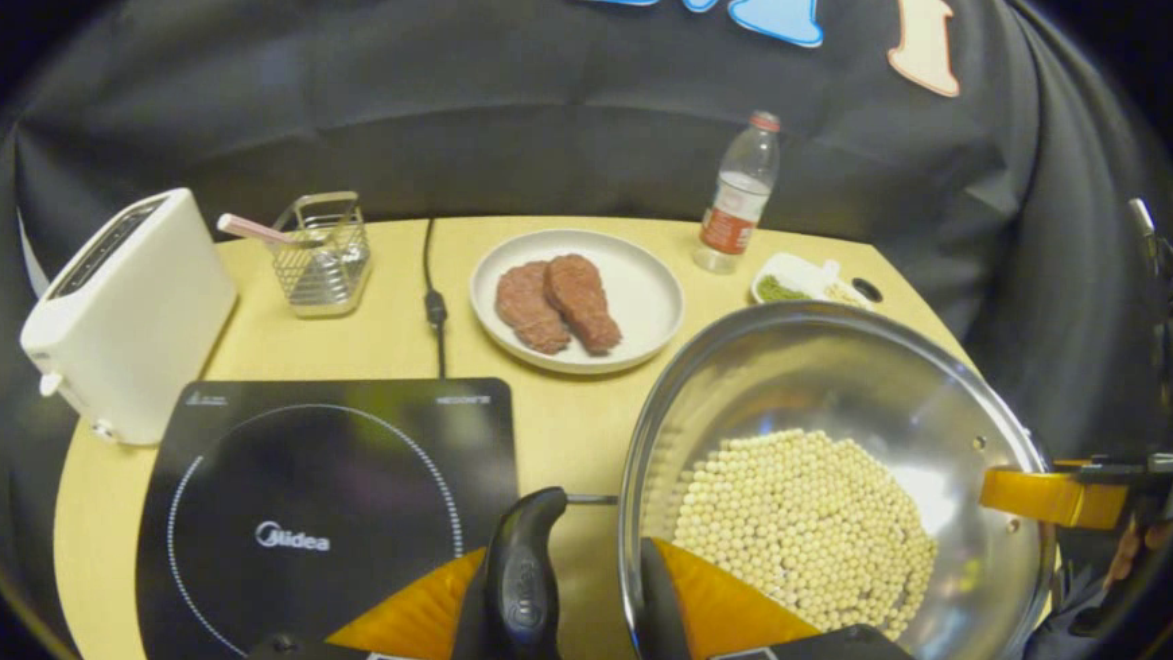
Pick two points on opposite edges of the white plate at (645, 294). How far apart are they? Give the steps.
Actual span ≈ 21.3 cm
Edge pixels: (472, 301), (683, 301)
Span in the image = 683 − 472 = 211 px
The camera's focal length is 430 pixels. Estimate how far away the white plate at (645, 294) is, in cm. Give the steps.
Distance = focal length × actual span / span in the image = 430 × 21.3 / 211 = 43.4 cm
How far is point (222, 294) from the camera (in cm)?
35.5
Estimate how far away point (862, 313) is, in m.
0.211
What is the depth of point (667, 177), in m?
0.540
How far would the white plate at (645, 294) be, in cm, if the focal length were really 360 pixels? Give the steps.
Distance = focal length × actual span / span in the image = 360 × 21.3 / 211 = 36.3 cm
